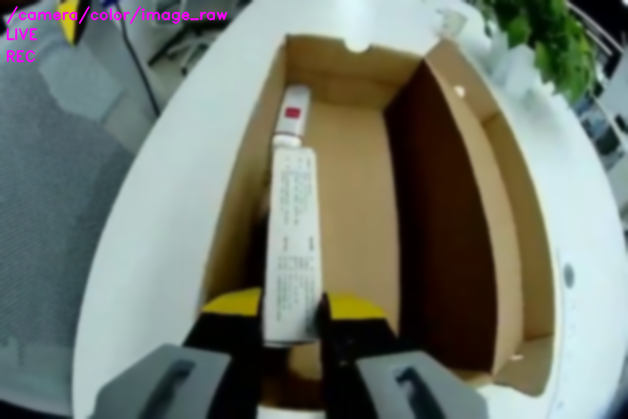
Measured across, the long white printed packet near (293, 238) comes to 25 mm.
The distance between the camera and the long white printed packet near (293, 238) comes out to 123 mm.
